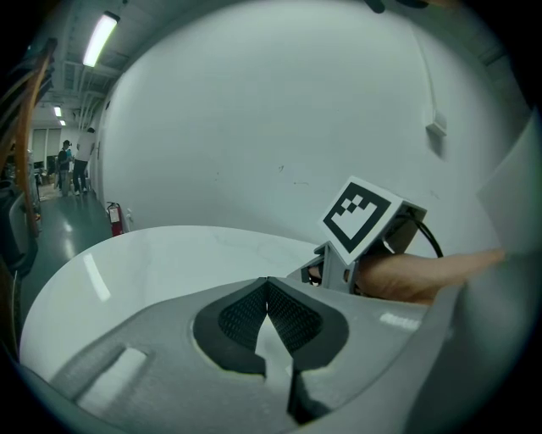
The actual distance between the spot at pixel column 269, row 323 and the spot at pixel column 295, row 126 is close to 49.1cm.
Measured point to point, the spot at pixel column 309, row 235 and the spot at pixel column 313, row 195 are 13.5cm apart.
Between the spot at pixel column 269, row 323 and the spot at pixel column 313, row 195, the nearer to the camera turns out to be the spot at pixel column 269, row 323.
